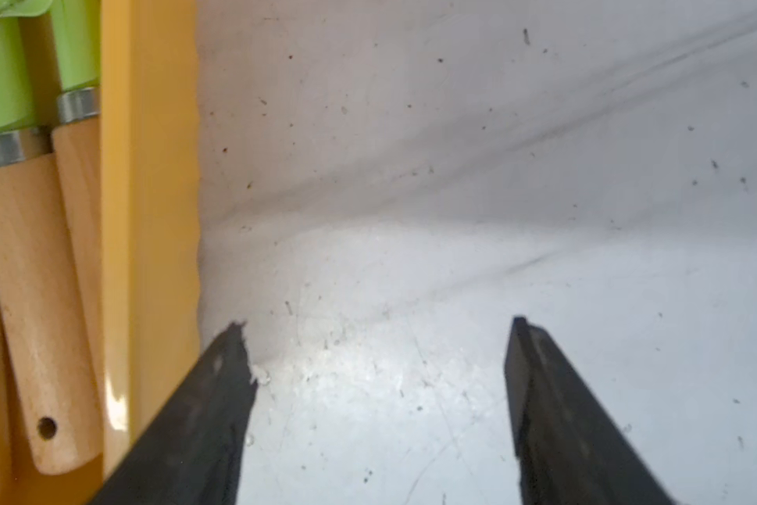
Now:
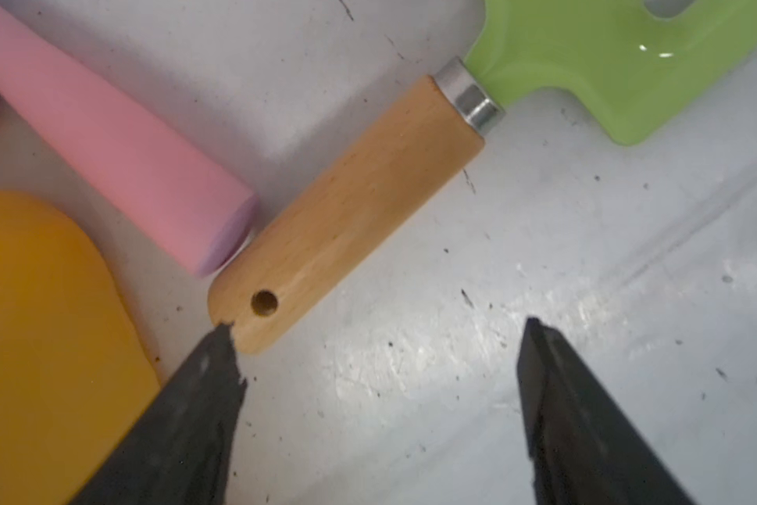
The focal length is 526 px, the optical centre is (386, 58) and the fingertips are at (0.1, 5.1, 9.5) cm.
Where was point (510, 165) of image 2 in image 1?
out of view
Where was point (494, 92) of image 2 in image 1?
out of view
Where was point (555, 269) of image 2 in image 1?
[611, 35]
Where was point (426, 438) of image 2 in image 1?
[439, 160]
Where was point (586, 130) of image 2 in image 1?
out of view
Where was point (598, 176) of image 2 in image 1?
out of view
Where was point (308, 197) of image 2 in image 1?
out of view
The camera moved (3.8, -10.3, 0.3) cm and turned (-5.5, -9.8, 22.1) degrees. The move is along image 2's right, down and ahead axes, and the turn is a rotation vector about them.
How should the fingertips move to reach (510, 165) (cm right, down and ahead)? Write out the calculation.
Same point in image 1: out of view, so can't triangulate
Depth ≈ 13.9 cm
Right of the camera ≈ 3.3 cm
Down from the camera ≈ 2.6 cm
Offset = (right, down, depth) - fingertips = (3.3, 2.6, 13.9) - (0.1, 5.1, 9.5) = (3.2, -2.5, 4.4) cm
Between the fingers? no
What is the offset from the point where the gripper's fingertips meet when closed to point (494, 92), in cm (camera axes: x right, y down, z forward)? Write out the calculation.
Same point in image 1: out of view, so can't triangulate
Depth ≈ 12.6 cm
Right of the camera = (x - centre x) * depth / focal length = (494 - 386) * 12.6 / 526 = 2.6 cm
Down from the camera = (y - centre y) * depth / focal length = (92 - 58) * 12.6 / 526 = 0.8 cm
Offset = (right, down, depth) - fingertips = (2.6, 0.8, 12.6) - (0.1, 5.1, 9.5) = (2.5, -4.3, 3.1) cm
Between the fingers? no
